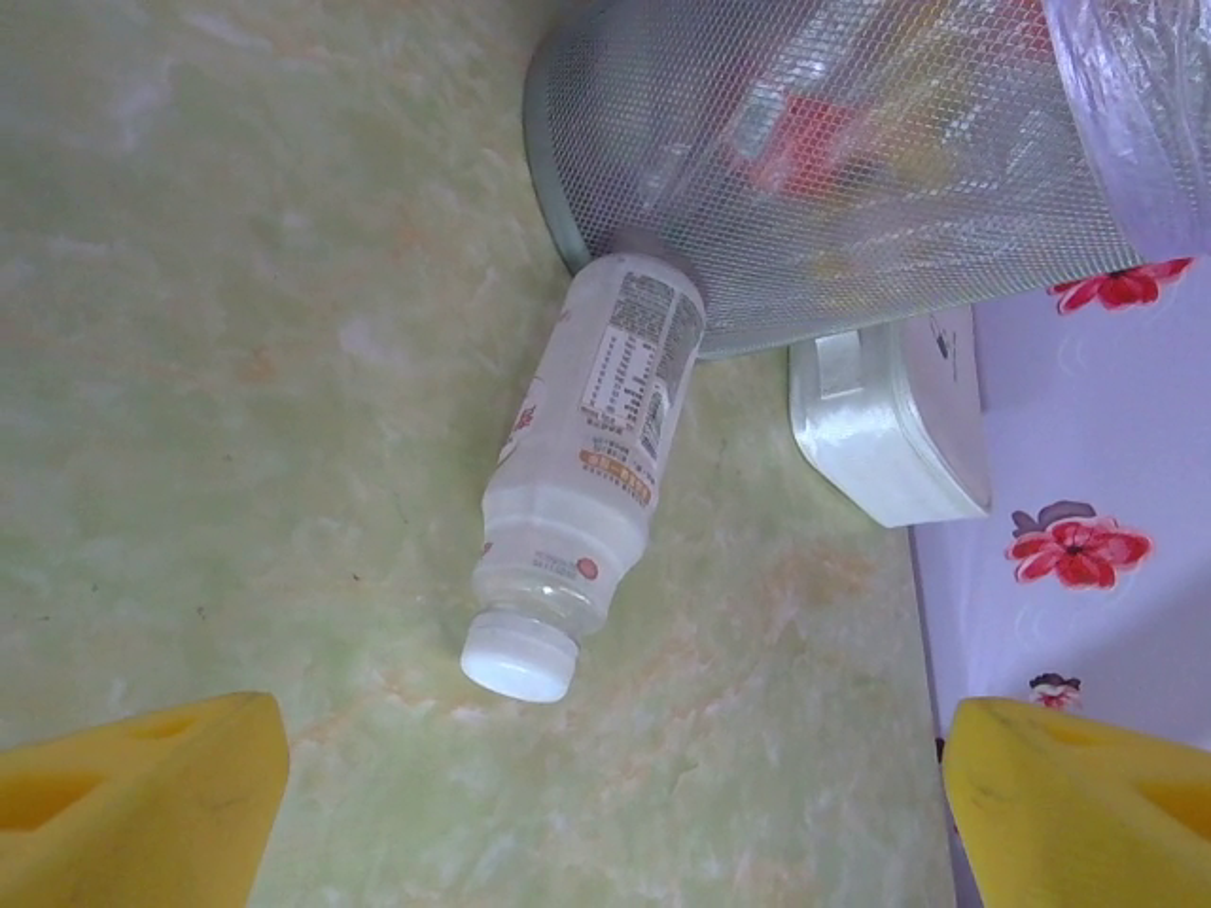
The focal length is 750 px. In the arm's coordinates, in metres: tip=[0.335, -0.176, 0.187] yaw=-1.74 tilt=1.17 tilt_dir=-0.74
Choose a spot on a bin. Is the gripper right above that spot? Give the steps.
Bin: pixel (833, 171)
Where the gripper would land: (113, 707)
Gap right in the picture ≈ 0.171 m
Gap up in the picture ≈ 0.218 m
Picture right, in the arm's axes = (cos(yaw), sin(yaw)) = (cos(-1.74), sin(-1.74)) = (-0.168, -0.986)
Picture up, in the arm's axes = (-sin(yaw), cos(yaw)) = (0.986, -0.168)
Move = gap right · picture right + gap up · picture up = 0.171 · (-0.168, -0.986) + 0.218 · (0.986, -0.168) = (0.186, -0.205) m
Goal = tip + move = (0.335, -0.176) + (0.186, -0.205) = (0.521, -0.381) m
Distance to move = √(0.186² + (-0.205)²) = 0.277 m
Lined up (within 0.02 m)? 0.277 ≥ 0.02, so no
